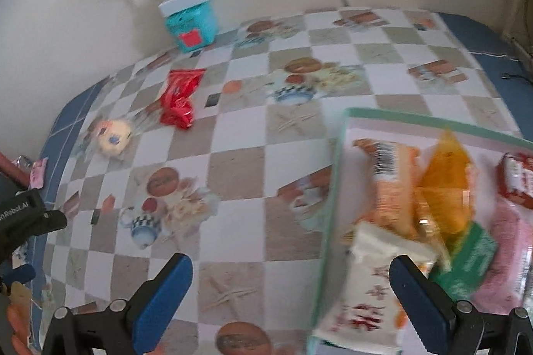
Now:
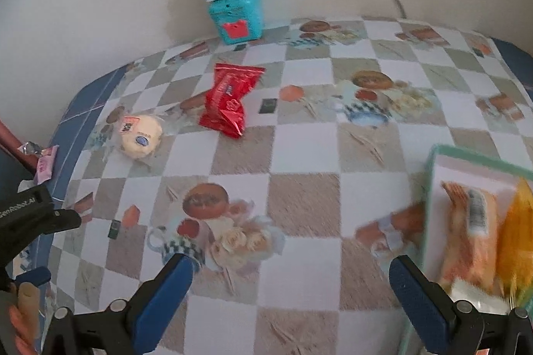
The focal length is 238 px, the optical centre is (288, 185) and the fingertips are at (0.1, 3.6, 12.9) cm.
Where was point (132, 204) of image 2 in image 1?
[109, 194]
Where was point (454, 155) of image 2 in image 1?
[369, 116]
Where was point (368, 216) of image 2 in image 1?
[289, 178]
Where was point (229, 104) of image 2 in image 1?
[178, 102]
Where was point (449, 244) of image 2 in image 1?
[367, 196]
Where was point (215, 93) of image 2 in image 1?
[167, 95]
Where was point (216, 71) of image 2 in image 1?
[170, 77]
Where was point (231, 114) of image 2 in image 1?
[181, 110]
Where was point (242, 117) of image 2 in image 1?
[190, 111]
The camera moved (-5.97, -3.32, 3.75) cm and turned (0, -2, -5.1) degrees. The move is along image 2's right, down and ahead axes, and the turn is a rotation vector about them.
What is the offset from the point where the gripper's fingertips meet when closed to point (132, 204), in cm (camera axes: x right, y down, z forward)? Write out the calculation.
Match in image 1: (109, 194)
Lens distortion: too large to triangulate
Depth ≈ 24.0 cm
Right of the camera ≈ -18.8 cm
Down from the camera ≈ 2.3 cm
Offset = (right, down, depth) - fingertips = (-18.8, 2.3, 24.0) - (0.1, 3.6, 12.9) = (-18.9, -1.3, 11.1) cm
Is that point where the fingertips would close? no
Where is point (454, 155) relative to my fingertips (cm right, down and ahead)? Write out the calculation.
Match in image 1: (369, 116)
Lens distortion: too large to triangulate
Depth ≈ 18.2 cm
Right of the camera ≈ 15.5 cm
Down from the camera ≈ -2.8 cm
Offset = (right, down, depth) - fingertips = (15.5, -2.8, 18.2) - (0.1, 3.6, 12.9) = (15.4, -6.4, 5.3) cm
Is that point where the fingertips would close? no
